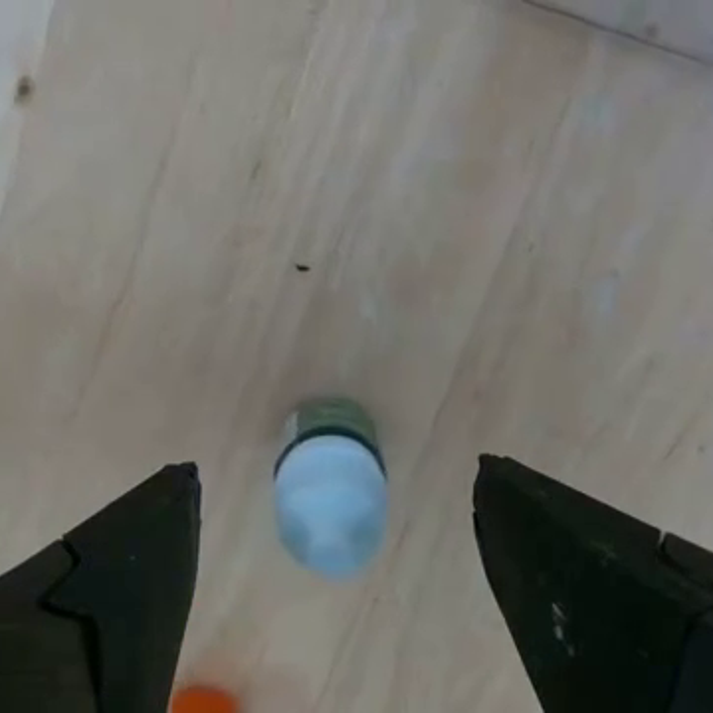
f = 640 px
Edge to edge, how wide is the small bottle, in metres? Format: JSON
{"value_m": 0.017}
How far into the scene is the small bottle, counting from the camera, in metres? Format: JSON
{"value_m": 0.093}
